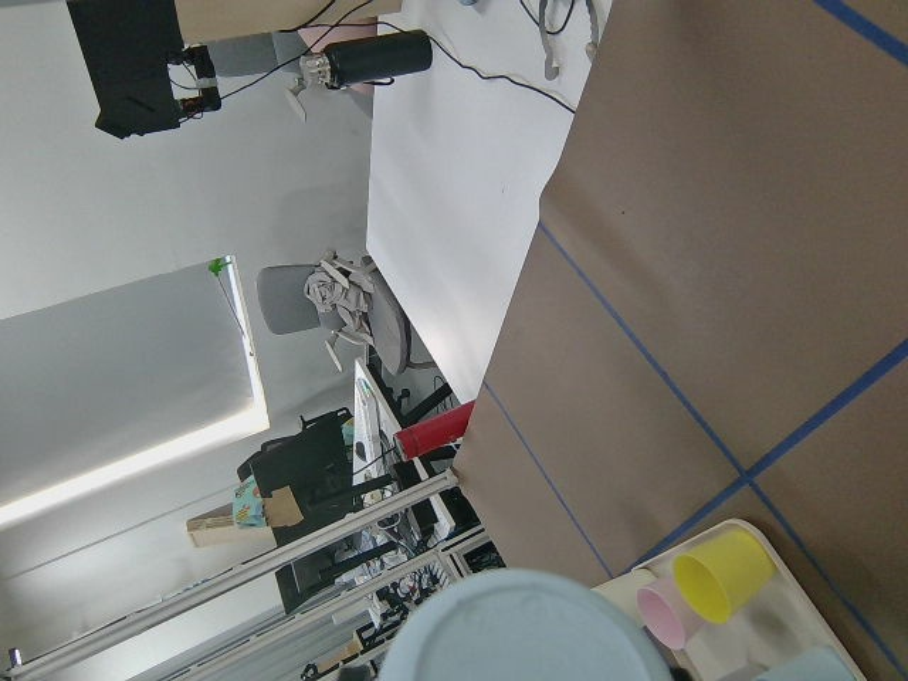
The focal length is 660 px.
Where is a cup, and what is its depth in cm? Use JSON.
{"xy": [727, 568], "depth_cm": 65.2}
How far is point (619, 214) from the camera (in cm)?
72.1
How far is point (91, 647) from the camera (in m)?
1.206
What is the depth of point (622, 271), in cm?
75.1
